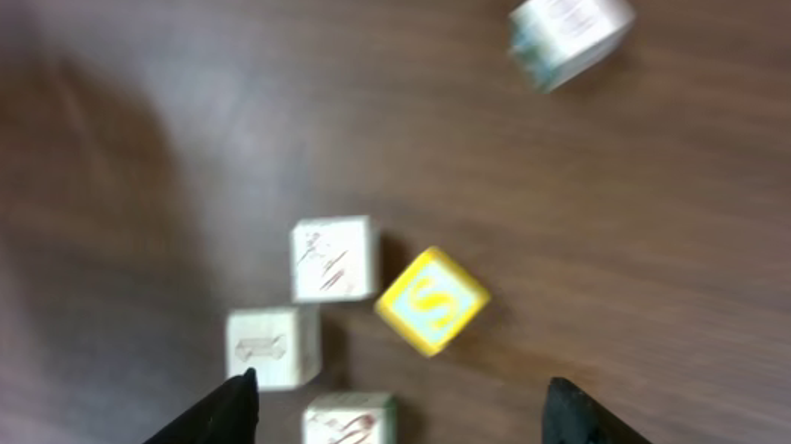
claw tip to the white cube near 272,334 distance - 107 mm
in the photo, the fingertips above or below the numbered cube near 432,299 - below
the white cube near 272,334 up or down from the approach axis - down
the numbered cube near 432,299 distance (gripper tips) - 90 mm
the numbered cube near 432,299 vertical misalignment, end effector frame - down 32 mm
